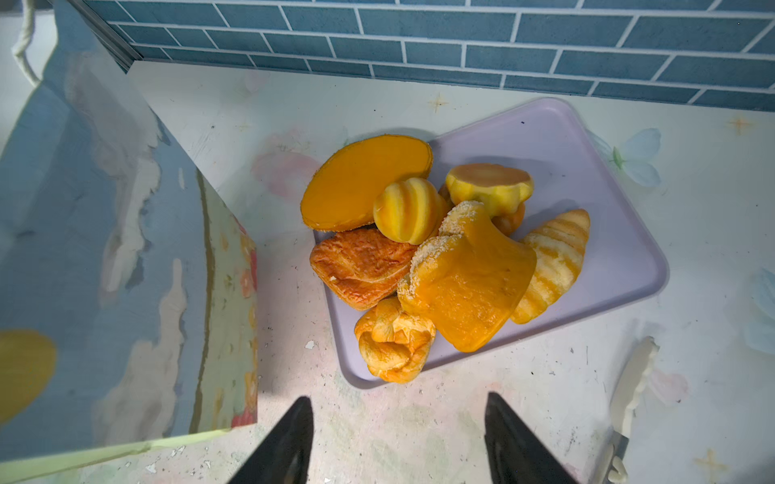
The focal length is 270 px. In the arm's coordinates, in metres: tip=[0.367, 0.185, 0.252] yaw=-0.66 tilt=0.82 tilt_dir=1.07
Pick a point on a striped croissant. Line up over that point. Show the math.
Striped croissant: at (558, 239)
Spot straight below the gripper: (427, 373)
Error right in the picture ≈ 0.147 m
Error up in the picture ≈ 0.127 m
Picture right, in the arm's axes = (cos(yaw), sin(yaw)) = (cos(-0.66), sin(-0.66)) = (0.790, -0.613)
Picture up, in the arm's axes = (-sin(yaw), cos(yaw)) = (0.613, 0.790)
Move = error right × picture right + error up × picture up = 0.147 × (0.790, -0.613) + 0.127 × (0.613, 0.790) = (0.194, 0.010) m
New position = tip + move = (0.367, 0.185) + (0.194, 0.010) = (0.561, 0.195) m
Length of the move = √(0.194² + 0.010²) = 0.194 m
Lined up already (within 0.02 m)? 0.194 ≥ 0.02, so no
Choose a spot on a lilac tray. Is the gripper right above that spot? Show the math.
Lilac tray: at (534, 138)
Spot straight below the gripper: (427, 373)
Error right in the picture ≈ 0.159 m
Error up in the picture ≈ 0.281 m
Picture right, in the arm's axes = (cos(yaw), sin(yaw)) = (cos(-0.66), sin(-0.66)) = (0.790, -0.613)
Picture up, in the arm's axes = (-sin(yaw), cos(yaw)) = (0.613, 0.790)
Move = error right × picture right + error up × picture up = 0.159 × (0.790, -0.613) + 0.281 × (0.613, 0.790) = (0.298, 0.125) m
New position = tip + move = (0.367, 0.185) + (0.298, 0.125) = (0.665, 0.310) m
Length of the move = √(0.298² + 0.125²) = 0.323 m
Lined up (within 0.02 m)? 0.323 ≥ 0.02, so no
